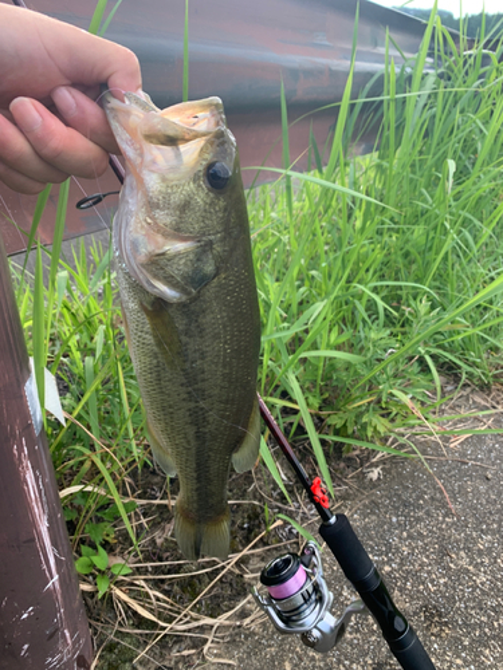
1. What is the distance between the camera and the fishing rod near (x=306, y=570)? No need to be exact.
The depth is 50 cm.
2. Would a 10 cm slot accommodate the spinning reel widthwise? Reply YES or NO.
YES
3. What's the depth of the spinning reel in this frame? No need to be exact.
About 48 cm from the camera.
